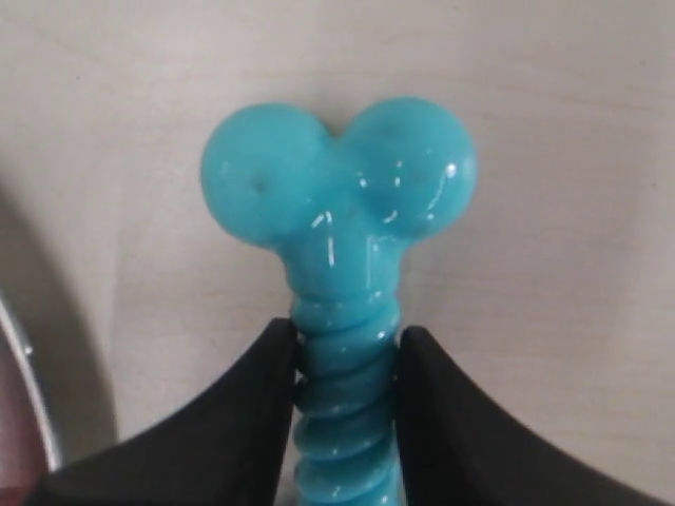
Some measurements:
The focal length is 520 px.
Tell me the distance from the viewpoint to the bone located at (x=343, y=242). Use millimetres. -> 105 millimetres
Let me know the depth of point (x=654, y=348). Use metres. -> 0.138 metres
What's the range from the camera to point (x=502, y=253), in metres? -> 0.133 metres
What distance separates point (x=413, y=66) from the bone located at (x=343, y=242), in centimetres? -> 4.9 centimetres
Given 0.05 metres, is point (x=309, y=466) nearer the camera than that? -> No
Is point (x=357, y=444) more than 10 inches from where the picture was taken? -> No
